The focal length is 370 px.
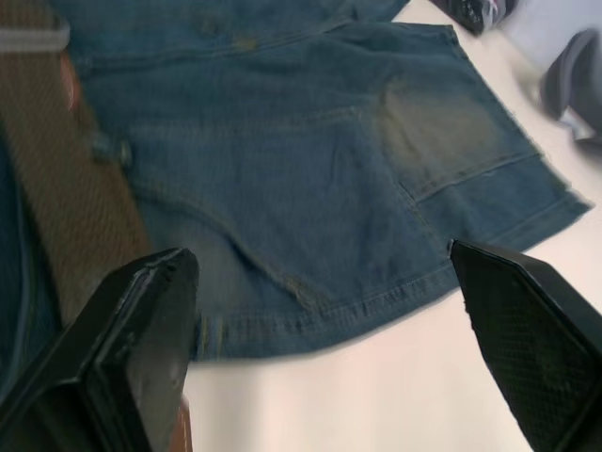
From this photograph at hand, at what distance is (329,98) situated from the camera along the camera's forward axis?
0.347 meters

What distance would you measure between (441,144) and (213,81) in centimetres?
24.4

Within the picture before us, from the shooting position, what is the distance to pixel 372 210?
0.296 metres

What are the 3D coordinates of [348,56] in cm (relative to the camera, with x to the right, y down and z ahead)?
(5.1, -17.8, 39.2)

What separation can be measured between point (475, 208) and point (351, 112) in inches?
6.11

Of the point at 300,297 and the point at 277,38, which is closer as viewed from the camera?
the point at 300,297

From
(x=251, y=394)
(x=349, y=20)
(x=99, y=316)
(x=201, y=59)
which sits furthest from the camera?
(x=349, y=20)

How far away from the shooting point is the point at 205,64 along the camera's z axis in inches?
11.76

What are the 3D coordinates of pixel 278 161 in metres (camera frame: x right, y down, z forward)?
(-0.017, -0.046, 0.279)

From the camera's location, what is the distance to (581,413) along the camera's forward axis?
0.192 ft

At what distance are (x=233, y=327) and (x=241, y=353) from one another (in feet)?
0.050

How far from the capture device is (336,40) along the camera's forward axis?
1.301 feet

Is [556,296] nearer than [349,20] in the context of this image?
Yes

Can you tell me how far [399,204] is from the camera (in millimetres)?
314

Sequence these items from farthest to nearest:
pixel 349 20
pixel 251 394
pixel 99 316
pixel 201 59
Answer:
pixel 349 20 → pixel 201 59 → pixel 251 394 → pixel 99 316

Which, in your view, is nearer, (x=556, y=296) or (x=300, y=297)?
(x=556, y=296)

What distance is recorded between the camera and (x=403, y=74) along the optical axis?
1.377 ft

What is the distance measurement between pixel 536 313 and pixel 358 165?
25.8 centimetres

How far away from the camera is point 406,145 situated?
36.4 cm

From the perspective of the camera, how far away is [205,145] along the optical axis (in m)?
0.259

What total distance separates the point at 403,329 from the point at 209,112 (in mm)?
214

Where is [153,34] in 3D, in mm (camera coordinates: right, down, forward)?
(-118, -151, 292)

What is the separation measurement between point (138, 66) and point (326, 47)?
0.645ft
